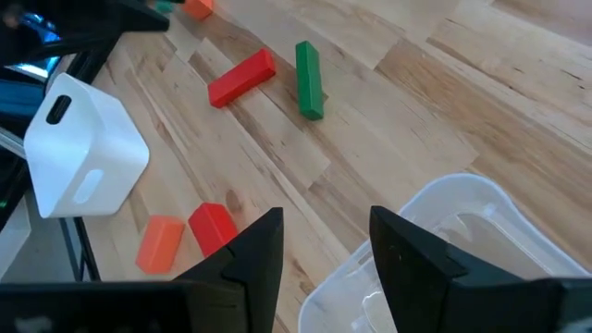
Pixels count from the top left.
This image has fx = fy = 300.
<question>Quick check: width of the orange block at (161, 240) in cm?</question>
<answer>About 4.0 cm.</answer>
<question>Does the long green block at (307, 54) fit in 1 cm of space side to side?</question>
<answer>No</answer>
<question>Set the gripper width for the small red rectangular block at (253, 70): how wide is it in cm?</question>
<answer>Just about 3.1 cm.</answer>
